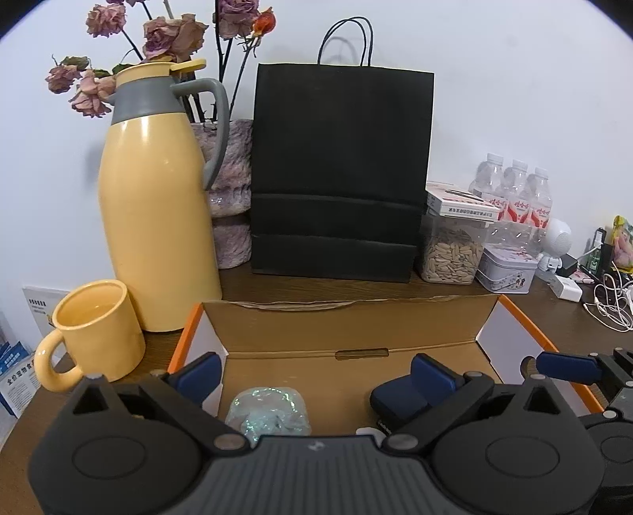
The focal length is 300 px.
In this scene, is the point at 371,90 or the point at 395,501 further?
the point at 371,90

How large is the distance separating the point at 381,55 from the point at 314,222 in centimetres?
32.6

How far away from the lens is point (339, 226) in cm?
42.6

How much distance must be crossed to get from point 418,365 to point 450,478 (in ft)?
0.290

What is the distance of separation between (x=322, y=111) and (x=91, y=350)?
40.0cm

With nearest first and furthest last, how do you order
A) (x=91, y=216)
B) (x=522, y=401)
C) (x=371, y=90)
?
(x=522, y=401) → (x=371, y=90) → (x=91, y=216)

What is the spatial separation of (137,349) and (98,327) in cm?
6.4

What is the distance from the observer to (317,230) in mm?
431

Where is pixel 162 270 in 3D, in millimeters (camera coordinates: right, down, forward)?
(-170, -17, 291)

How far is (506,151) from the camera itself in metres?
0.441

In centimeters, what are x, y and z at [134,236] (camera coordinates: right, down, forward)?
(-19.3, -5.3, 26.4)

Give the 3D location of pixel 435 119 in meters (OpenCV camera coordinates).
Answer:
(0.210, -0.297, 0.431)

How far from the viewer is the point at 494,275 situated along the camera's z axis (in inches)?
16.90

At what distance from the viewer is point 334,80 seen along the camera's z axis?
331mm

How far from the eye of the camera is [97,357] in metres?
0.226

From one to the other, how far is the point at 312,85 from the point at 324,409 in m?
0.396

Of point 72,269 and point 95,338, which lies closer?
point 95,338

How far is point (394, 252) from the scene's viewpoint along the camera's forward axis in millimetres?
434

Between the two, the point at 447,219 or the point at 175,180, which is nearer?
the point at 175,180

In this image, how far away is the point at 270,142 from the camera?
14.79 inches

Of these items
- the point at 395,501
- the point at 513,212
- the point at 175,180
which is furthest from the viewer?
the point at 513,212

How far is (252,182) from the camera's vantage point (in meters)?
0.404

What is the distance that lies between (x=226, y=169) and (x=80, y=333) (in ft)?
0.956
